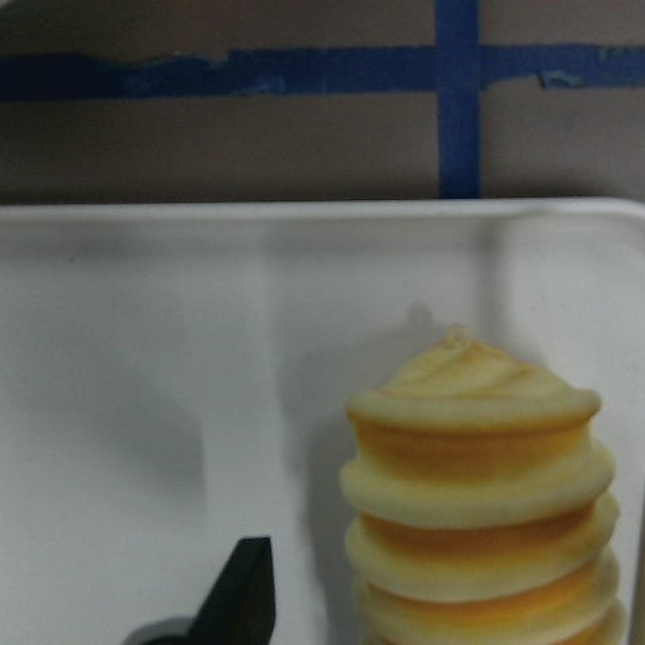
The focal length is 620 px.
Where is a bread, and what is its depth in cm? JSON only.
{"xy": [472, 511], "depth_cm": 12.7}
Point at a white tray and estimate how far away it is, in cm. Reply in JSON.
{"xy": [141, 337], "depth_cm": 15.6}
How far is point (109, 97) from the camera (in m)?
0.141
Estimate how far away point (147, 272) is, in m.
0.151
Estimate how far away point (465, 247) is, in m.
0.154
